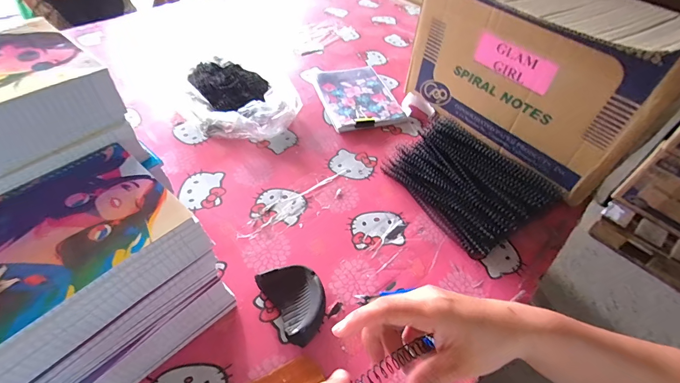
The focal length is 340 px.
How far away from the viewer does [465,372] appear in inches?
9.40

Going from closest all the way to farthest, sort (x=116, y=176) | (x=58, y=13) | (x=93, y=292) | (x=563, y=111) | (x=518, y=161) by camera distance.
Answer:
(x=93, y=292) < (x=116, y=176) < (x=563, y=111) < (x=518, y=161) < (x=58, y=13)

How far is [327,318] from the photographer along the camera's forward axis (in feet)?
1.397

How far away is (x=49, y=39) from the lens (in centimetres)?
36.9

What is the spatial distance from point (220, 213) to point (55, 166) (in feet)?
0.702

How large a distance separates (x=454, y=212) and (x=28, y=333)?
1.614 feet

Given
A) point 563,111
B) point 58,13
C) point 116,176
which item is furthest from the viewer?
point 58,13

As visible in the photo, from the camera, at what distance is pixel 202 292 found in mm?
383

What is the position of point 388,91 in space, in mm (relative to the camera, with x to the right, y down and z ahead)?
(108, -224, 761)

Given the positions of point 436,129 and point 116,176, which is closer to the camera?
point 116,176

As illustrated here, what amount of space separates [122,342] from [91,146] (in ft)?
0.676

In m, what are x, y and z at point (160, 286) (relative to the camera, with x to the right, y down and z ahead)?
(-0.170, 0.090, 0.321)

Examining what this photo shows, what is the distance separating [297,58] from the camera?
2.906ft

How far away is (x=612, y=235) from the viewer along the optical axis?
5.048ft

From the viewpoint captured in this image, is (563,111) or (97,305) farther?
(563,111)

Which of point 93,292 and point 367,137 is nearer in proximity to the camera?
point 93,292

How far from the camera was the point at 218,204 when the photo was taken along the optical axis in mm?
536

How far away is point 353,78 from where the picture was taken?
2.620 ft

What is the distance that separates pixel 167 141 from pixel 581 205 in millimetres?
737

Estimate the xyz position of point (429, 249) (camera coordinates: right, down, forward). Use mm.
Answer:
(133, 85, 501)

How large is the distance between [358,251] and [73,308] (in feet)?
1.079

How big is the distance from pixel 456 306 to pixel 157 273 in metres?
0.261

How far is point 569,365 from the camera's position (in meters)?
0.277
